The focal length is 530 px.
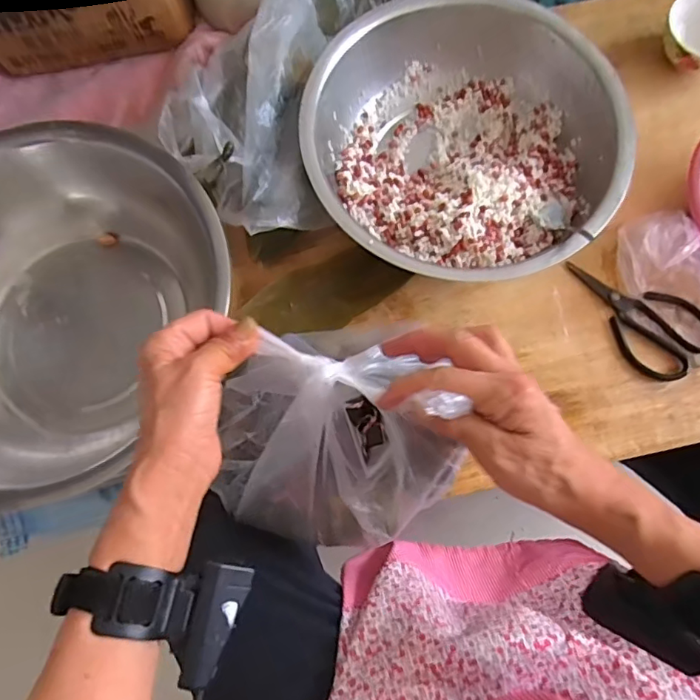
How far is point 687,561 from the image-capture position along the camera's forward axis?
0.902 feet

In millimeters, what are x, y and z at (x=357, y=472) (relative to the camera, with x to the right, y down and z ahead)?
(6, 93, 402)

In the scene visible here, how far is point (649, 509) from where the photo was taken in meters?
0.285

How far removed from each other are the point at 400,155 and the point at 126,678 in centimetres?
54.6

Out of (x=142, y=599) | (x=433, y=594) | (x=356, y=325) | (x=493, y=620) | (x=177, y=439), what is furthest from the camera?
(x=356, y=325)

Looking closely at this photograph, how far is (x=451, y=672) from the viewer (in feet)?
1.227

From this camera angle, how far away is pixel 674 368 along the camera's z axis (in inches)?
21.11

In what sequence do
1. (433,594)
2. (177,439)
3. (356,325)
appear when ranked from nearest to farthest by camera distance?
1. (177,439)
2. (433,594)
3. (356,325)

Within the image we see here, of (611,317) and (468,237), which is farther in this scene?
(611,317)

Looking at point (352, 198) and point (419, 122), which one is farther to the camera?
point (419, 122)

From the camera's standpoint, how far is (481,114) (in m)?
0.623

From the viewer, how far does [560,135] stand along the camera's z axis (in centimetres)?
59.2

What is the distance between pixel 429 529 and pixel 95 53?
29.69 inches

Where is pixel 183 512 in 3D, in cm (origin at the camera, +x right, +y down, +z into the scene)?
(-10.0, 9.7, 31.6)

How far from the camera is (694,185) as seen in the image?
525 mm

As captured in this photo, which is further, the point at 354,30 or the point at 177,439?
the point at 354,30

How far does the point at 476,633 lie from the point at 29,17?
78.8cm

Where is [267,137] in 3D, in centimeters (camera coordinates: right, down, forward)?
(-8.1, -20.9, 53.1)

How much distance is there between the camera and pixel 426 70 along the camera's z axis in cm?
61.6

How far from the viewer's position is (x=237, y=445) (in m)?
0.479

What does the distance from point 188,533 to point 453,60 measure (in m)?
0.567

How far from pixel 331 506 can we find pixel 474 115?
1.551 ft

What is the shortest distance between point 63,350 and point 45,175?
0.216 metres
